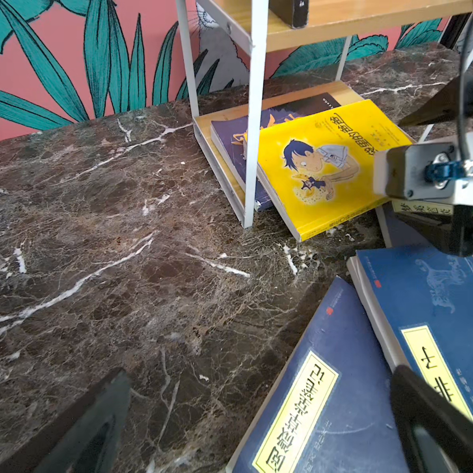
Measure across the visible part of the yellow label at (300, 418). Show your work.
Physical span ≈ 3.1 cm
Edges: (280, 408), (314, 425)
Span in the image = √((314 - 280)² + (425 - 408)²) = 38 px
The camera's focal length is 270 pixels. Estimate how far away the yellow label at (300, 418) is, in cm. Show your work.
Distance from the camera = focal length × physical span / span in the image = 270 × 3.1 / 38 = 22.0 cm
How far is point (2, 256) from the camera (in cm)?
31.7
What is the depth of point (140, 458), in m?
0.218
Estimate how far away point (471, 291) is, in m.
0.259
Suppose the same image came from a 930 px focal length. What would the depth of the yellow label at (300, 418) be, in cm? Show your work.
Distance from the camera = focal length × physical span / span in the image = 930 × 3.1 / 38 = 75.9 cm
